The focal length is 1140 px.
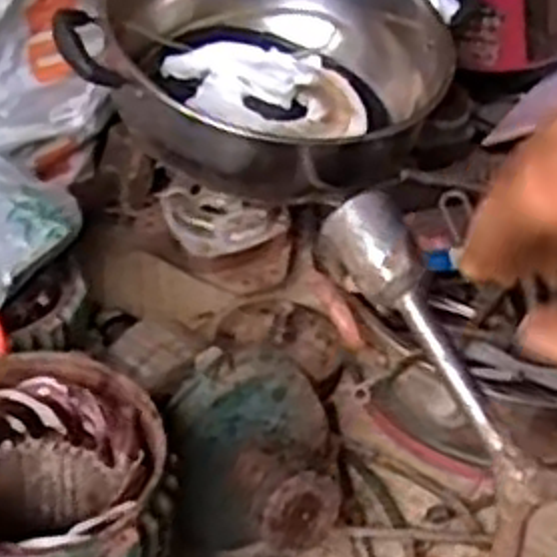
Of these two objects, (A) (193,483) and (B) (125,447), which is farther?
(A) (193,483)

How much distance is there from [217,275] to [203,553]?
1.053 ft

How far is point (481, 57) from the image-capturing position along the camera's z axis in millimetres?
1378

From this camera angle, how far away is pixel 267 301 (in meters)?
1.10

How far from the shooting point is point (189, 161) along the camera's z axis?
3.290 feet

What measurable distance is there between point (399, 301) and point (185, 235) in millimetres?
764

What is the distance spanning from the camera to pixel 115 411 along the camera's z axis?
760mm

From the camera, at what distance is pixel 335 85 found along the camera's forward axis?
3.686ft

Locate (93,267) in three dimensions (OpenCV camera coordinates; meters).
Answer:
(-0.192, -0.012, 1.181)

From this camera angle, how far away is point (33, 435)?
78.1 centimetres

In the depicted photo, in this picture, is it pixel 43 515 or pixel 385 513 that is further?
pixel 385 513

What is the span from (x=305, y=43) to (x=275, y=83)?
123 mm

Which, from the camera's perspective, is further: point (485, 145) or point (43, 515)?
point (485, 145)

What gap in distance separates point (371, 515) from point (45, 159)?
1.635ft

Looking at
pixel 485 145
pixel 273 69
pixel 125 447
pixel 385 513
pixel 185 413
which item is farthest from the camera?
pixel 485 145

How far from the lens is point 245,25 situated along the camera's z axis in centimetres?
121.2

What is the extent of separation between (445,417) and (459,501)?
0.08m

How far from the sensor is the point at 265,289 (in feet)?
3.65

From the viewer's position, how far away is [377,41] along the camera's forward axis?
1.21 metres

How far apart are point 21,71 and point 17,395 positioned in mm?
408

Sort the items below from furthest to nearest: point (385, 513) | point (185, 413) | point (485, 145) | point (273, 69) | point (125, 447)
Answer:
point (485, 145)
point (273, 69)
point (385, 513)
point (185, 413)
point (125, 447)

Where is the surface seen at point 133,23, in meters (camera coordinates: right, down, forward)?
(-0.145, -0.254, 1.115)

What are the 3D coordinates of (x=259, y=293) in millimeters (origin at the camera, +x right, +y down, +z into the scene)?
(-18, 14, 1108)
